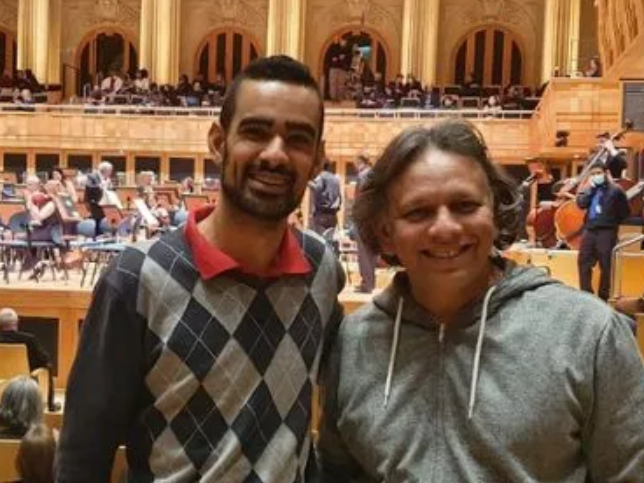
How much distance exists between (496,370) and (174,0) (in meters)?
26.2

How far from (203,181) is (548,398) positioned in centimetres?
1707

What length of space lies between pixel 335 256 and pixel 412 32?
80.7 feet

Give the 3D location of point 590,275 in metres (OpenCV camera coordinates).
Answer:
(2.31, 0.30, 9.58)

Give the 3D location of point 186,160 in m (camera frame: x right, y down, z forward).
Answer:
(-2.98, -1.79, 23.68)

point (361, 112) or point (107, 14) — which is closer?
point (361, 112)

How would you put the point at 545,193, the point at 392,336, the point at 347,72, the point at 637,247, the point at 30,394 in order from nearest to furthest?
1. the point at 392,336
2. the point at 30,394
3. the point at 637,247
4. the point at 545,193
5. the point at 347,72

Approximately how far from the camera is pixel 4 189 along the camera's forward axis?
47.7 feet

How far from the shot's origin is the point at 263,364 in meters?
1.60

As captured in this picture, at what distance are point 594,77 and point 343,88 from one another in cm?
965

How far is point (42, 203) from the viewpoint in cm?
1171

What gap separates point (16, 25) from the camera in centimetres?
2794

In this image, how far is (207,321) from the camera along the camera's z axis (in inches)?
62.6

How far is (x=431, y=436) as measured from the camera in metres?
1.52

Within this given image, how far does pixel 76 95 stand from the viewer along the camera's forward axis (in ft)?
90.7

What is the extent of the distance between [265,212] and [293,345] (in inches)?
8.1

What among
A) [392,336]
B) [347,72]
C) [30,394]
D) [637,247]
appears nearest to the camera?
[392,336]

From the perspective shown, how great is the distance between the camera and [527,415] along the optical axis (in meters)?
1.47

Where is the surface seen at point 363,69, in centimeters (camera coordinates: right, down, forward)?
(98, -416, 2654)

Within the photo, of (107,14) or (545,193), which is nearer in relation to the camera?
(545,193)

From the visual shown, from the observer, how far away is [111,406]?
1.56m

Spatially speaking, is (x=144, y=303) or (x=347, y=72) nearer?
(x=144, y=303)

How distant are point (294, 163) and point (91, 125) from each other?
22.0 meters
